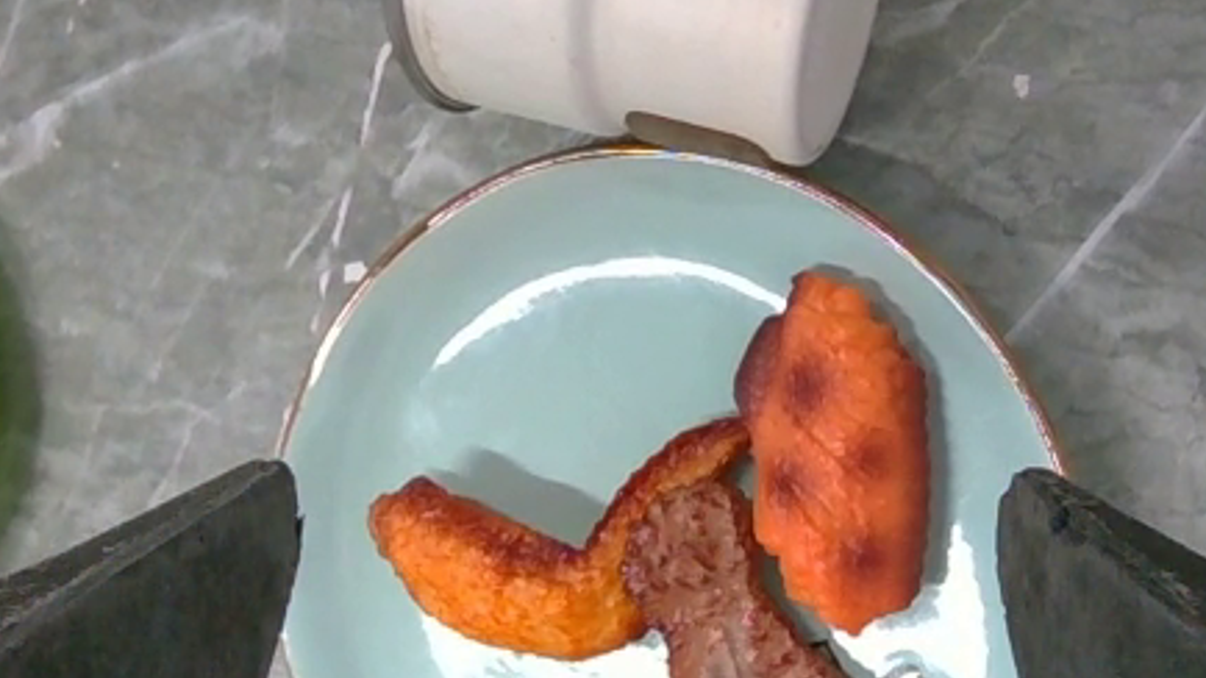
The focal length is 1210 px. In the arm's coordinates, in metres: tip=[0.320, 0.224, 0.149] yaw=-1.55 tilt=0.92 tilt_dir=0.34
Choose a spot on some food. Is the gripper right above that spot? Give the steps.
Food: at (829, 379)
Going straight down, the gripper lands at: (863, 423)
Error right in the image ≈ -0.008 m
Error up in the image ≈ 0.009 m
Image right, in the arm's axes = (cos(yaw), sin(yaw)) = (cos(-1.55), sin(-1.55)) = (0.021, -1.000)
Image up, in the arm's axes = (-sin(yaw), cos(yaw)) = (1.000, 0.021)
Move = error right × image right + error up × image up = -0.008 × (0.021, -1.000) + 0.009 × (1.000, 0.021) = (0.009, 0.008) m
Goal = tip + move = (0.320, 0.224) + (0.009, 0.008) = (0.329, 0.232) m
Distance to move = √(0.009² + 0.008²) = 0.012 m
Lined up (within 0.02 m)? 0.012 < 0.02, so yes
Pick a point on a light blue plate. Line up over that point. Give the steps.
Light blue plate: at (534, 343)
Going straight down, the gripper lands at: (863, 423)
Error right in the image ≈ -0.087 m
Error up in the image ≈ 0.016 m
Image right, in the arm's axes = (cos(yaw), sin(yaw)) = (cos(-1.55), sin(-1.55)) = (0.021, -1.000)
Image up, in the arm's axes = (-sin(yaw), cos(yaw)) = (1.000, 0.021)
Move = error right × image right + error up × image up = -0.087 × (0.021, -1.000) + 0.016 × (1.000, 0.021) = (0.014, 0.087) m
Goal = tip + move = (0.320, 0.224) + (0.014, 0.087) = (0.334, 0.311) m
Distance to move = √(0.014² + 0.087²) = 0.088 m
Lined up before moving (within 0.02 m)? 0.088 ≥ 0.02, so no
